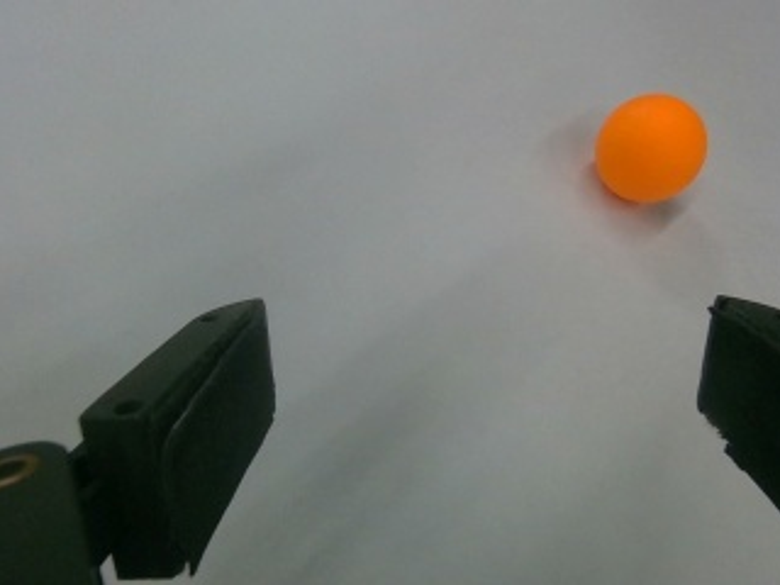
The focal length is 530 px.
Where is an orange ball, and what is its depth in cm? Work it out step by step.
Location: (652, 145)
Endpoints: (595, 148), (705, 148)
Size in pixels = 705 - 595 = 110 px
Actual size ≈ 3.8 cm
Distance = focal length · actual size / size in pixels = 530 · 3.8 / 110 = 18.3 cm
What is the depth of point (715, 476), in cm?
16.4
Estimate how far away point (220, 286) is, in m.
0.17
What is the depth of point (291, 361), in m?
0.16
